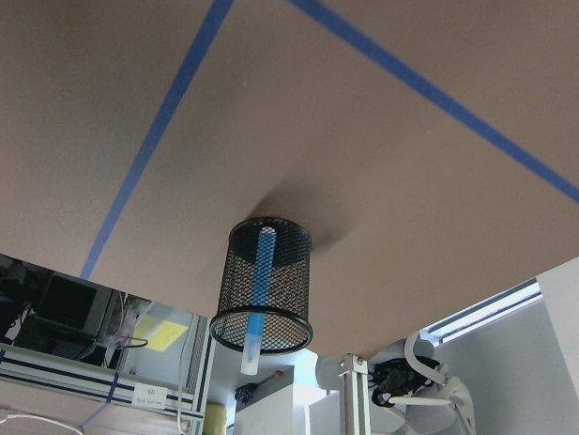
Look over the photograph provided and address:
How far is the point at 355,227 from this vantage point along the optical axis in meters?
0.413

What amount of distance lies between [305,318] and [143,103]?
0.704 ft

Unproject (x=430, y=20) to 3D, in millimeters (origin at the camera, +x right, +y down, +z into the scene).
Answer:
(83, -117, 255)

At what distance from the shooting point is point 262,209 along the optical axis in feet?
1.306

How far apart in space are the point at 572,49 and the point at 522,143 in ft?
0.249

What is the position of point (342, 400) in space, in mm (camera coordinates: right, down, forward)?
(75, 262, 622)

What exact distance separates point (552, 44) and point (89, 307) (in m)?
1.591

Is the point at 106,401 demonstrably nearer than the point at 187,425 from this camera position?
Yes

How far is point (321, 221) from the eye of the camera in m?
0.408

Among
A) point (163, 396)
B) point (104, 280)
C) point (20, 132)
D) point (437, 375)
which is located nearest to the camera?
point (20, 132)

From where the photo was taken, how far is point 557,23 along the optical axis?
0.253m

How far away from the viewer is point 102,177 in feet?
1.223

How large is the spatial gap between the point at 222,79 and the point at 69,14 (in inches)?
3.87

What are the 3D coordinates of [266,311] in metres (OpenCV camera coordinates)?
(-0.018, 0.076, 0.349)

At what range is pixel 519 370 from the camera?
69.17 inches

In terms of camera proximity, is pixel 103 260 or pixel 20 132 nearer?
pixel 20 132

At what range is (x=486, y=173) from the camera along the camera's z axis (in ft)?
1.148

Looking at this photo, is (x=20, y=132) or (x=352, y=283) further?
(x=352, y=283)

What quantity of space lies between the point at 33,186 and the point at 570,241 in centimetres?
50.1

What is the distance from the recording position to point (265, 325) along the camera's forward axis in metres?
0.426

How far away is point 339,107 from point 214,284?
285mm

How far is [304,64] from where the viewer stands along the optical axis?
0.922 ft

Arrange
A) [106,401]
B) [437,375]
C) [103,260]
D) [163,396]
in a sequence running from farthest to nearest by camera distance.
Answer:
[437,375]
[163,396]
[106,401]
[103,260]
